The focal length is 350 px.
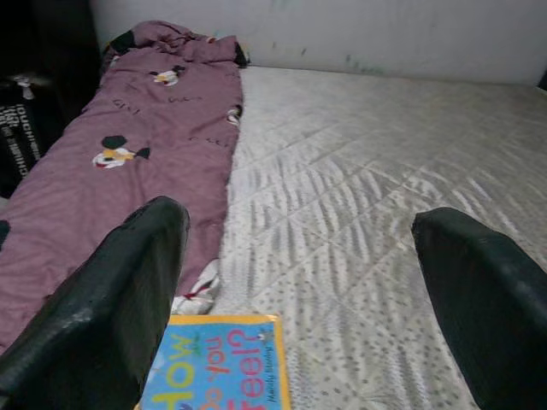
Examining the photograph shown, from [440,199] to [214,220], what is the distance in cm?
50.3

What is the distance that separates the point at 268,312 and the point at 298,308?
1.78 inches

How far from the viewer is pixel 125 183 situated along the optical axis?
695 millimetres

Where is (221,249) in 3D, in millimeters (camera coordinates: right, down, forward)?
(-89, 84, 602)

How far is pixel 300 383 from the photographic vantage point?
0.435 m

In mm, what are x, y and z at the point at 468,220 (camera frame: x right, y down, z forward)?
(48, 5, 85)

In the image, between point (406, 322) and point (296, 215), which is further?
point (296, 215)

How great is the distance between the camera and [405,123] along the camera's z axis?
1090 millimetres

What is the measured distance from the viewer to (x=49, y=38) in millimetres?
1019

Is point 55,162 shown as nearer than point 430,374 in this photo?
No

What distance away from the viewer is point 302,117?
104.8cm

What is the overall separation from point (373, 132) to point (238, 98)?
0.415 meters

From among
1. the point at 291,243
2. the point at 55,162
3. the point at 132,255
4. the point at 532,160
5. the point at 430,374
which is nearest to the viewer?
the point at 132,255

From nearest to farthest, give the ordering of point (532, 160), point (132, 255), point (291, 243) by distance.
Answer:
1. point (132, 255)
2. point (291, 243)
3. point (532, 160)

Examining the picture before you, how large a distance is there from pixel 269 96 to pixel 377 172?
50.2cm

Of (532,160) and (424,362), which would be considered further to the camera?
(532,160)

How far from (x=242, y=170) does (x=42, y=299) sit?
45.5cm

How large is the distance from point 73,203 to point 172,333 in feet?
1.111

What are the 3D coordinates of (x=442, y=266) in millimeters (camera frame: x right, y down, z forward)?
(42, 16, 87)

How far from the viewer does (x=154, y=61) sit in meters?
1.166

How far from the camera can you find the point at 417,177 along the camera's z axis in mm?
841

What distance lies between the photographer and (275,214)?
686 mm

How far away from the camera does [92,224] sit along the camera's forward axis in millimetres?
595
